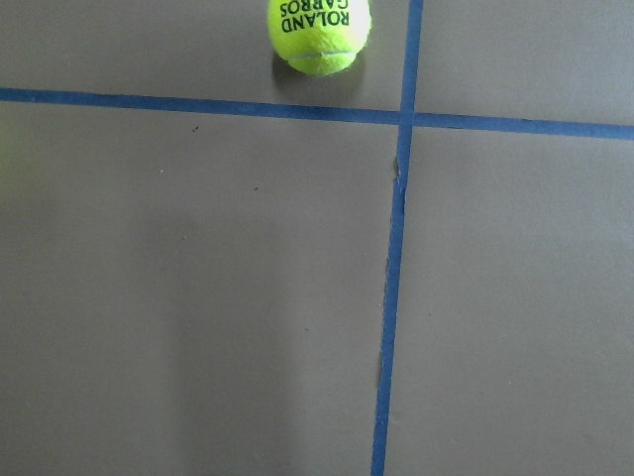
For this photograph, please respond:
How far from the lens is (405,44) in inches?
13.57

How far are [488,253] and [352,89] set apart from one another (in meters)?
0.16

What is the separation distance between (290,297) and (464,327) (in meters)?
0.14

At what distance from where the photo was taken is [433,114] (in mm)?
346

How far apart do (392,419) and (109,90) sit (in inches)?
13.37

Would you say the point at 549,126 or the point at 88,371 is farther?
the point at 88,371

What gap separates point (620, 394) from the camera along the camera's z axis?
1.156ft

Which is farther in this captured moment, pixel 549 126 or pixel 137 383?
pixel 137 383

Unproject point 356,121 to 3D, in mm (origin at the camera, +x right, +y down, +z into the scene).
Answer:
(30, -88, 349)

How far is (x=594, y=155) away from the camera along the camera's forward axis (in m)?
0.34

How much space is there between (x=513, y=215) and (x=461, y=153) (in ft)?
0.20

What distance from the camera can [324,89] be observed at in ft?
1.14

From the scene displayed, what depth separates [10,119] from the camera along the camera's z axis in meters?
0.36

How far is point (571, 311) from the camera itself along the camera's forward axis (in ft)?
1.15

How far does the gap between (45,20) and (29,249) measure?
18.0cm

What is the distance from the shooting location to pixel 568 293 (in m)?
0.35

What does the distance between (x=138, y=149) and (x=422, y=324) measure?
26.0 centimetres

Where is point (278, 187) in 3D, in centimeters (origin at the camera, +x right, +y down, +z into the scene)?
(-3.0, -3.7, 35.4)

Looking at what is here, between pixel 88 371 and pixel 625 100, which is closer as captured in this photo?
pixel 625 100

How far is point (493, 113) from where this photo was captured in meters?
0.34

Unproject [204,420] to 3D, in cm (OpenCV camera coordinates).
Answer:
(-9.0, 14.8, 36.6)
